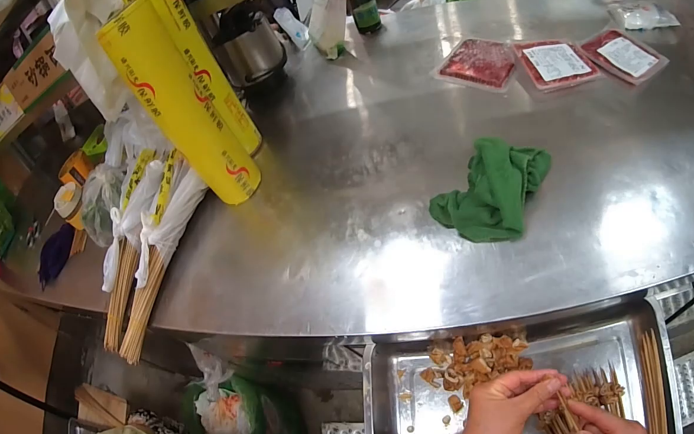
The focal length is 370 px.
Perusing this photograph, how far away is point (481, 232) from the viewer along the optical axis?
1.386 feet

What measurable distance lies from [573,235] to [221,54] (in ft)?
2.50

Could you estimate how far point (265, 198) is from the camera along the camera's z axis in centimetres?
60.6

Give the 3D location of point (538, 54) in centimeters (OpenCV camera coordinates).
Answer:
(34.8, -30.1, 55.6)

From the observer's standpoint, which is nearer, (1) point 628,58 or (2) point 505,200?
(2) point 505,200

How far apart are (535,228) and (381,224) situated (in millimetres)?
201

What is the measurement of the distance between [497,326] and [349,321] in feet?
0.62

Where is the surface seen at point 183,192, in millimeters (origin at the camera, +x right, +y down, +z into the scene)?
(-293, -35, 599)

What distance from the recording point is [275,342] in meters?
0.91

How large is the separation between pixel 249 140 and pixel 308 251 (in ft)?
0.89

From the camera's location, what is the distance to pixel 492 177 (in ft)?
1.30

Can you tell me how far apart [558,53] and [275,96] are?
61.3 cm

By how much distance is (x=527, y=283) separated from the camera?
14.69 inches

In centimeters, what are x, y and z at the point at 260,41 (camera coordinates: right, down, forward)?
(-20.2, -37.0, 71.3)

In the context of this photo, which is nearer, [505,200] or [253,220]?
[505,200]

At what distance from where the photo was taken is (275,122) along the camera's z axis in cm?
73.5

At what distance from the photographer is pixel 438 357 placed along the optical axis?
446 millimetres

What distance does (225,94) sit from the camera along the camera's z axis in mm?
591

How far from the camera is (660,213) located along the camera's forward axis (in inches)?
13.20

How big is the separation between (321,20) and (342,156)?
43.4 cm
